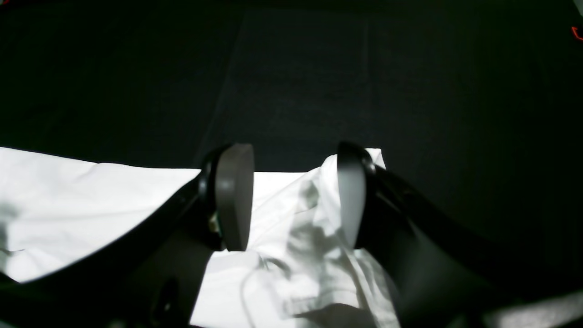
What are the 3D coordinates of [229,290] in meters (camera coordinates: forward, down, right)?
(0.257, 0.130, -0.065)

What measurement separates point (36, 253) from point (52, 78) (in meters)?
0.264

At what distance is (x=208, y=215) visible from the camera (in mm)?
80

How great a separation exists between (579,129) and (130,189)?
1.900 ft

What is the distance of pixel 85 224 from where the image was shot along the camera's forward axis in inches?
11.13

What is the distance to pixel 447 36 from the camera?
0.397 m

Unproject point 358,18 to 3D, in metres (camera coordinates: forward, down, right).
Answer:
(0.418, -0.244, 0.111)

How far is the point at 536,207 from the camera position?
291 millimetres

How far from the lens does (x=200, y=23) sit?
1.374ft

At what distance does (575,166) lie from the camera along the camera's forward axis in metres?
0.304

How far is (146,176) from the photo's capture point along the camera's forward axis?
30.7 centimetres

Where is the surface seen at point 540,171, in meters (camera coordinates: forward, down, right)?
(0.305, 0.009, 0.307)

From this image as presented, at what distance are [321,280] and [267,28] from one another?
0.383 metres

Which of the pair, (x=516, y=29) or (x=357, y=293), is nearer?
(x=357, y=293)

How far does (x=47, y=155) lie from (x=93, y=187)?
88 mm

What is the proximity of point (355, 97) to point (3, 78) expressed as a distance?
21.12 inches

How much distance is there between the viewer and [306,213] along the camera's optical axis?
277 mm

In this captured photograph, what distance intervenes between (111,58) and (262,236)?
37.3 centimetres

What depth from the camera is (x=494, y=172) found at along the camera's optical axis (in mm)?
308

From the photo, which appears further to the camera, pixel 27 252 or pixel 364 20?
pixel 364 20
